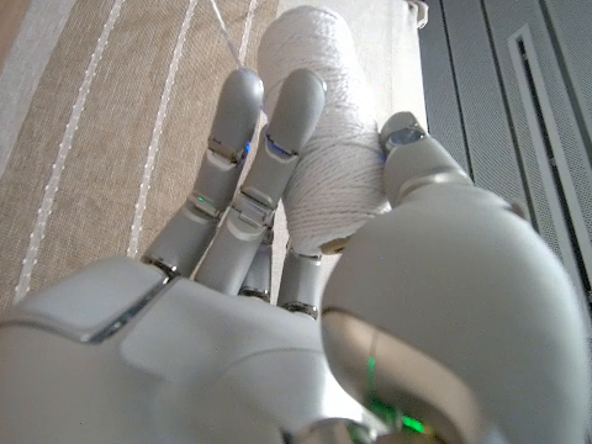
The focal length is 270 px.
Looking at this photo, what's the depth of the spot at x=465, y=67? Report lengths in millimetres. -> 1449 mm
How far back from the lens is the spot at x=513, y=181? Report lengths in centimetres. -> 114.4 cm
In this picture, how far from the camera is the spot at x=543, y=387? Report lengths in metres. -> 0.042 m
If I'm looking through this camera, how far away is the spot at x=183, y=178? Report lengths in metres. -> 0.404 m
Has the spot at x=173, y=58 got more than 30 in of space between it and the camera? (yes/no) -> No
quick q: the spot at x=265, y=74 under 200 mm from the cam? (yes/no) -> Yes
